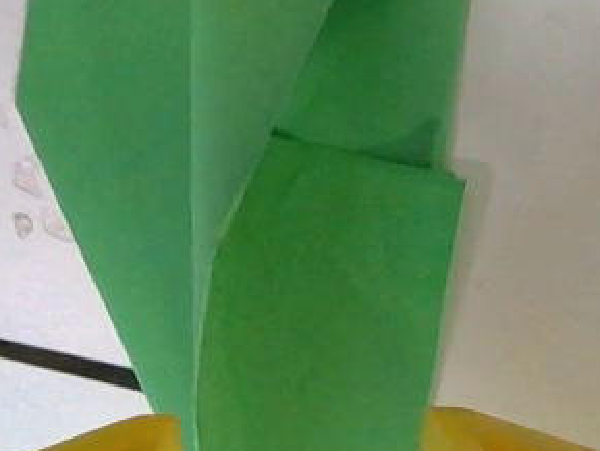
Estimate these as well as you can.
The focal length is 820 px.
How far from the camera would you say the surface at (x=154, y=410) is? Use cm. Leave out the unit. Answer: 15.4
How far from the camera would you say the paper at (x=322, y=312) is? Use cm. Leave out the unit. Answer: 13.6
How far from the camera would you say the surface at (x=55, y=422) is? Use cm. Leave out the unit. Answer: 16.8
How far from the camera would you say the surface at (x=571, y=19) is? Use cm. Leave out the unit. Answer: 11.6
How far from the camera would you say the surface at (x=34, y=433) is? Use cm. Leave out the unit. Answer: 17.1
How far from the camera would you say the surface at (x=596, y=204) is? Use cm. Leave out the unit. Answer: 11.6
